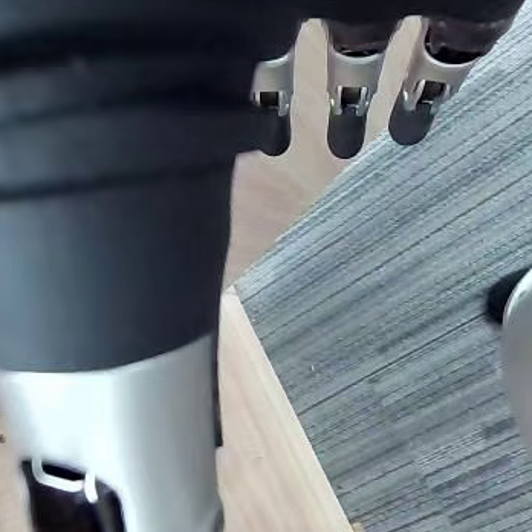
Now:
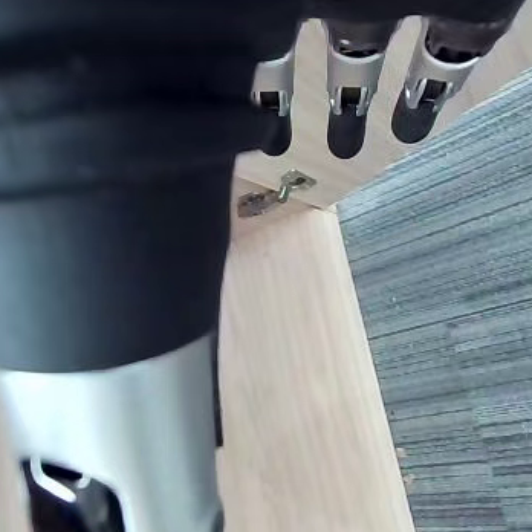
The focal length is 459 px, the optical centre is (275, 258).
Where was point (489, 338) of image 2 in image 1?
[411, 385]
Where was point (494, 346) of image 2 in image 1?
[417, 392]
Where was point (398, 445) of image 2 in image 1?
[353, 520]
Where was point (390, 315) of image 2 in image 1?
[313, 385]
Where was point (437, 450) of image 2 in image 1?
[393, 513]
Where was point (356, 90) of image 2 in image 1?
on the gripper
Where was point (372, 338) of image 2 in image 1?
[301, 413]
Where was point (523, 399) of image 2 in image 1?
[457, 438]
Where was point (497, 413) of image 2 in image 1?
[437, 458]
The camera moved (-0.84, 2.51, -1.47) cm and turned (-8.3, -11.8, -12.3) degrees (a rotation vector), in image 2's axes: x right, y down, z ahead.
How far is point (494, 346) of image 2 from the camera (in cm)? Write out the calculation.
Same point in image 1: (417, 392)
Lens distortion: small
Without the rotation = (417, 392) rotated by (8.3, 11.8, 12.3) degrees = (493, 369)
Parallax in y = 369 - 346 = 23 px
Pixels from centre = 369 - 258 = 111 px
Depth = (focal length * move down - pixels from centre * move ahead) / parallax = (459 * 2.51 - 111 * (-1.47)) / 23 = (1152.09 - (-163.17)) / 23 = 1315.26 / 23 = 57.2 cm
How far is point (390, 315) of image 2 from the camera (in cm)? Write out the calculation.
Same point in image 1: (313, 385)
Lens distortion: small
Without the rotation = (313, 385) rotated by (8.3, 11.8, 12.3) degrees = (386, 334)
Parallax in y = 334 - 315 = 19 px
Pixels from centre = 334 - 258 = 76 px
Depth = (focal length * move down - pixels from centre * move ahead) / parallax = (459 * 2.51 - 76 * (-1.47)) / 19 = (1152.09 - (-111.72)) / 19 = 1263.81 / 19 = 66.5 cm
